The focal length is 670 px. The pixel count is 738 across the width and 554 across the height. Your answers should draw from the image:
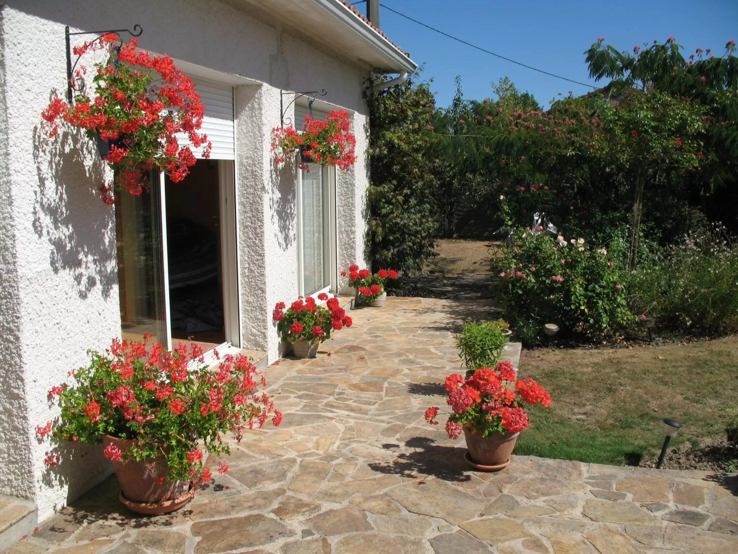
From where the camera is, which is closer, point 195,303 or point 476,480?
point 476,480

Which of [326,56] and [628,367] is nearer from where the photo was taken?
[628,367]

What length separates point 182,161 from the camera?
446 centimetres

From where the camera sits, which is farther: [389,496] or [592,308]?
[592,308]

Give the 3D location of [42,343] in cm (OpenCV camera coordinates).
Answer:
(-198, 40, 404)

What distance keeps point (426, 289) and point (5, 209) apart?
9.35 m

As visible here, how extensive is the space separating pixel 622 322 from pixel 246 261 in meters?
4.88

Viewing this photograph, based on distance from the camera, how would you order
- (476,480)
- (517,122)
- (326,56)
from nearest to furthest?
(476,480)
(326,56)
(517,122)

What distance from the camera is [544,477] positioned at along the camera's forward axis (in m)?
4.85

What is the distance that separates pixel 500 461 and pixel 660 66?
989 cm

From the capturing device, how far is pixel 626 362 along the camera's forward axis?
8016mm

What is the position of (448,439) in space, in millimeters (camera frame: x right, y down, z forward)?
(665, 1355, 5566)

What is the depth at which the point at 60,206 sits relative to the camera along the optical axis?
4129mm

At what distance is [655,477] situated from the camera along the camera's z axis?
15.8ft

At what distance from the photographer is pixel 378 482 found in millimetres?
4730

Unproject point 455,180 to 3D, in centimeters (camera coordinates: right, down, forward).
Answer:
(213, -237, 1633)

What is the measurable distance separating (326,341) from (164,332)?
2.98 metres

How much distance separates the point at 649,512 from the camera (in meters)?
4.31

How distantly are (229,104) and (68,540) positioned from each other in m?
4.62

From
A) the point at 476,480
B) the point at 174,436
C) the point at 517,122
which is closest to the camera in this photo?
the point at 174,436

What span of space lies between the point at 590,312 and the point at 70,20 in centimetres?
681

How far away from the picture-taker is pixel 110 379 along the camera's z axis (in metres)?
4.21

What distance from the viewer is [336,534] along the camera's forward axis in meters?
4.01
